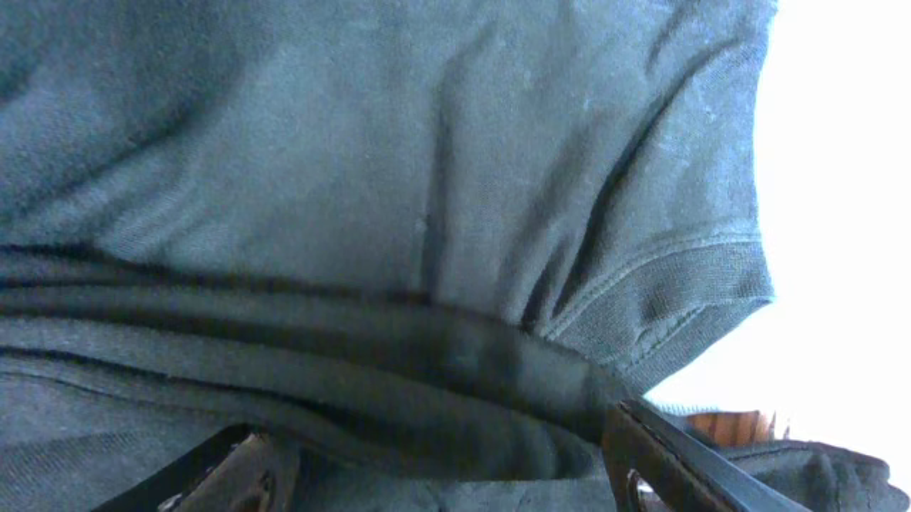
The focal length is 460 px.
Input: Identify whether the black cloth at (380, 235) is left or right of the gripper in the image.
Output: left
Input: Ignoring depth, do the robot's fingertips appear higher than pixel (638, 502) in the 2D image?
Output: yes
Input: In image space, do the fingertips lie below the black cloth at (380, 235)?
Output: yes
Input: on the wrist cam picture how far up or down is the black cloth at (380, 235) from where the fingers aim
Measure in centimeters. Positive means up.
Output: 2.1
